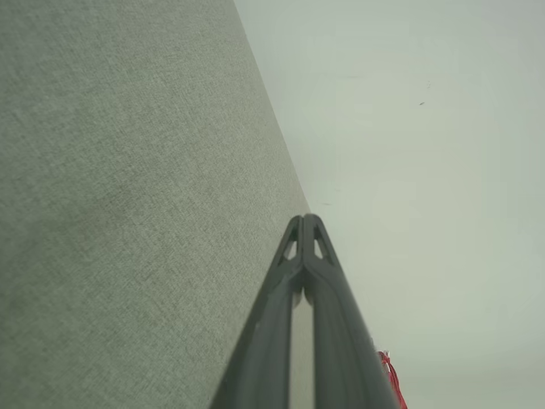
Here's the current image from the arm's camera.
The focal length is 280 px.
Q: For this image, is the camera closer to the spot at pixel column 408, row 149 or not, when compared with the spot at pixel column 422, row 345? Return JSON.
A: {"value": true}
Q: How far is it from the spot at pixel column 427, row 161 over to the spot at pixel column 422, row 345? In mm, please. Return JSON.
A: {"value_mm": 657}
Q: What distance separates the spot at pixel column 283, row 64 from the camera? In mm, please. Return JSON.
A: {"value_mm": 540}
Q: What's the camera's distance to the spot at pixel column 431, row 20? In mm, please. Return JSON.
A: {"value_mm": 465}
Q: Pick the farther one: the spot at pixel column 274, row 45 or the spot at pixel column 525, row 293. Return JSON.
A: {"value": "spot at pixel column 525, row 293"}
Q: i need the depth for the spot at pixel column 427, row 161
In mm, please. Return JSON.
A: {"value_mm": 576}
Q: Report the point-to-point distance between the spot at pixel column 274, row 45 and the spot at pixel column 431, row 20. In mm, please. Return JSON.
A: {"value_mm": 287}
